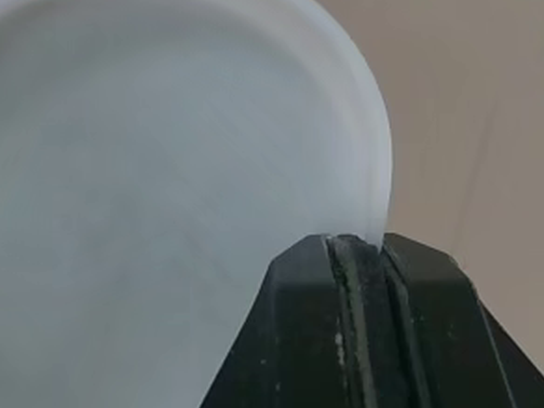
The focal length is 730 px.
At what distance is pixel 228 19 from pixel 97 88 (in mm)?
20

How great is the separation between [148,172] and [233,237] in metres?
0.016

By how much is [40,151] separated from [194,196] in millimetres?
22

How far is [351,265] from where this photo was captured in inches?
3.06

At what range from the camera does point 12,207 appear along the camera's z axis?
3.90 inches

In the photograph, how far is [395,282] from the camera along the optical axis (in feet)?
0.243

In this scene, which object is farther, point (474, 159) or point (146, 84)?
point (474, 159)

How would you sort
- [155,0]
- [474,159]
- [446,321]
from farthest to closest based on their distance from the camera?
[474,159], [155,0], [446,321]

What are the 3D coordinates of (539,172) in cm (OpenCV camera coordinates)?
(12.2, -1.5, 32.8)

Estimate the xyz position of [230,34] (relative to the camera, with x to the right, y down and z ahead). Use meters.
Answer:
(-0.006, -0.023, 0.099)

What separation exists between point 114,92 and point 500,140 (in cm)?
25.1

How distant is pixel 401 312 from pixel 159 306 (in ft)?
0.160

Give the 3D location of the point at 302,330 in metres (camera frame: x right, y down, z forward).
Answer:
(0.003, 0.012, 0.068)

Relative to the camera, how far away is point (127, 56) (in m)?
0.098

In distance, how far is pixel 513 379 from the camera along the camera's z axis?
6.6 cm

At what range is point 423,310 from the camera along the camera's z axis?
0.070 metres

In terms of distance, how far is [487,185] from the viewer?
31.2 cm

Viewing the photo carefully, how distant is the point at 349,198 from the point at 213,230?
0.81 inches

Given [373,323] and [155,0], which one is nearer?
[373,323]

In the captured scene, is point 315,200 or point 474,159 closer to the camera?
point 315,200

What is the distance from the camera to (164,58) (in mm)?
99

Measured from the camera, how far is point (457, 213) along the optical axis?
30.3cm

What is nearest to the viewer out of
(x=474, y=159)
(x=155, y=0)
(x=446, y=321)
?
(x=446, y=321)
